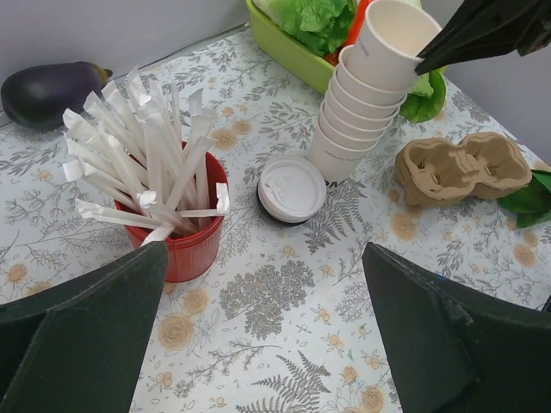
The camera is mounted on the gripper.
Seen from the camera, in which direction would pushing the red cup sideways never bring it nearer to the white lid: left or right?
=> Left
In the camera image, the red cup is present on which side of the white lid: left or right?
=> Left
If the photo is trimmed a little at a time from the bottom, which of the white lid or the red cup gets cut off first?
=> The red cup
